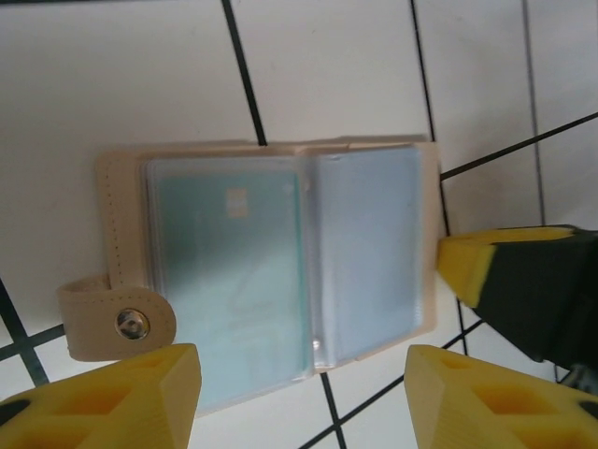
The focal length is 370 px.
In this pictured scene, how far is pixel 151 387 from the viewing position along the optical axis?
6.9cm

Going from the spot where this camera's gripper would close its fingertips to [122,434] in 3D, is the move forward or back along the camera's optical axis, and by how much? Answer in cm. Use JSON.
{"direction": "back", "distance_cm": 3.6}

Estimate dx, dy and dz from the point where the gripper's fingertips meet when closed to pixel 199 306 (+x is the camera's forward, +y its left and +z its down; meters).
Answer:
(0.043, 0.038, -0.005)

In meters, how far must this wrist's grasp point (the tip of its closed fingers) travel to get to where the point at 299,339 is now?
0.07

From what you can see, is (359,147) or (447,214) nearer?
(359,147)

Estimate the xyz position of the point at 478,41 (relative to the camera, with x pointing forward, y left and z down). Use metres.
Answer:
(0.210, -0.104, -0.106)

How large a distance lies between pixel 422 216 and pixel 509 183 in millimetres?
88

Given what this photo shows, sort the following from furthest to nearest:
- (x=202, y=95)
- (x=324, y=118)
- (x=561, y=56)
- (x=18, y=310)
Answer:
(x=561, y=56) → (x=324, y=118) → (x=202, y=95) → (x=18, y=310)

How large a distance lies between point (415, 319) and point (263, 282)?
0.10 metres

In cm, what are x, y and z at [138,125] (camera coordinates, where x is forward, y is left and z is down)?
(12.7, 5.5, -3.5)

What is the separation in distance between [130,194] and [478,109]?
0.20 meters

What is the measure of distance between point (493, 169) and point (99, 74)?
21.6 centimetres

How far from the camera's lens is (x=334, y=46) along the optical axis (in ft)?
0.54

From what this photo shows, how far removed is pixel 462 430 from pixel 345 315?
10.8cm

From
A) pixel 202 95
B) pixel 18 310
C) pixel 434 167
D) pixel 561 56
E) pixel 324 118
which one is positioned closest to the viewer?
pixel 18 310

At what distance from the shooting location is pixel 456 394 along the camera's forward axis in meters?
0.07

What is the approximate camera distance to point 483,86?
0.708 feet

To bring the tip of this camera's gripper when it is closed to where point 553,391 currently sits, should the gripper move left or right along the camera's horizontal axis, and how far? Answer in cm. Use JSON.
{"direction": "right", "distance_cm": 4.5}

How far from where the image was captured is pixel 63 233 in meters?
0.12

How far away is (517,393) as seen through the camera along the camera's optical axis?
0.07 metres

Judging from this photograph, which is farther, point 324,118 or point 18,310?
point 324,118

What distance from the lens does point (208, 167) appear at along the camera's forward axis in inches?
5.29

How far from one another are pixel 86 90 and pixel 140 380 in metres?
0.10

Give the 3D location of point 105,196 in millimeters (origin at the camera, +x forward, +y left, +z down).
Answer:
(122, 64, -10)

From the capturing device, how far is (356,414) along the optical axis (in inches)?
7.46

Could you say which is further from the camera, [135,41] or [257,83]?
[257,83]

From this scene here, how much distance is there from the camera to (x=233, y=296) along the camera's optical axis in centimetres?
14.2
